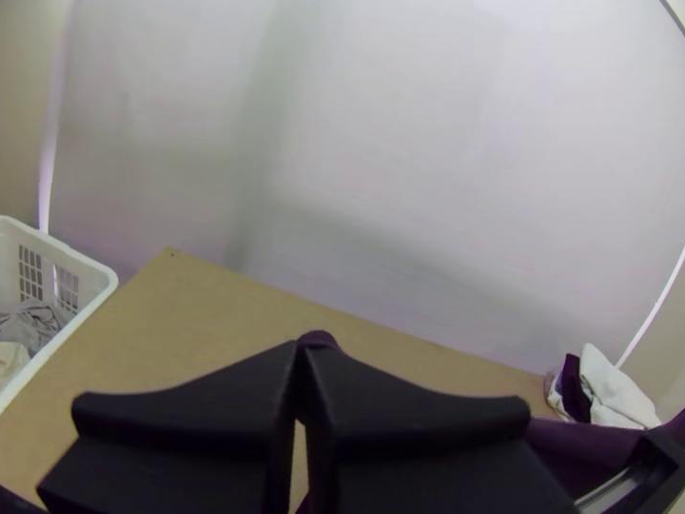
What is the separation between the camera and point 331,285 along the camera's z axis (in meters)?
0.715

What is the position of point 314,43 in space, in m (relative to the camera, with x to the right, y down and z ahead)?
(-0.038, -0.386, 0.503)

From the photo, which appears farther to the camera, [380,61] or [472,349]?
[472,349]

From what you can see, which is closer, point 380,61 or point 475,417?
point 475,417

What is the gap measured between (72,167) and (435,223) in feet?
2.745

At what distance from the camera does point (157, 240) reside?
654 mm

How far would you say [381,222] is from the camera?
0.660 m

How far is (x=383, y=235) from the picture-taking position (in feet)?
2.204

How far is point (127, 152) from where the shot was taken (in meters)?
0.561

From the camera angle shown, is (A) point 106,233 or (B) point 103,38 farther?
(A) point 106,233

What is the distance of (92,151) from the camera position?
549mm

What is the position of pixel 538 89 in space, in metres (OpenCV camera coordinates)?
(0.421, -0.344, 0.533)

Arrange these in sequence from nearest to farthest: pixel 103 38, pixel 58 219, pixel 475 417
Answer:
pixel 475 417 → pixel 103 38 → pixel 58 219

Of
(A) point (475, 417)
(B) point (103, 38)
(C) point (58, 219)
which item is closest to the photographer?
(A) point (475, 417)

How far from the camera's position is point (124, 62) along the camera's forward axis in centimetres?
47.1

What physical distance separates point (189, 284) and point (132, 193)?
27.8cm

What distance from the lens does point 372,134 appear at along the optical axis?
58.6cm

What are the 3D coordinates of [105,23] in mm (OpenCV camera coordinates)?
(-474, -506, 420)

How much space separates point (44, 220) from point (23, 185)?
126 mm

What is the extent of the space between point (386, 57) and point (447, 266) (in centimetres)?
44.8

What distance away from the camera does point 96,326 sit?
0.353 m

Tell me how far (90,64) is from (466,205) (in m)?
0.864

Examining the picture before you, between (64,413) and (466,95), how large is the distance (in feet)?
2.596
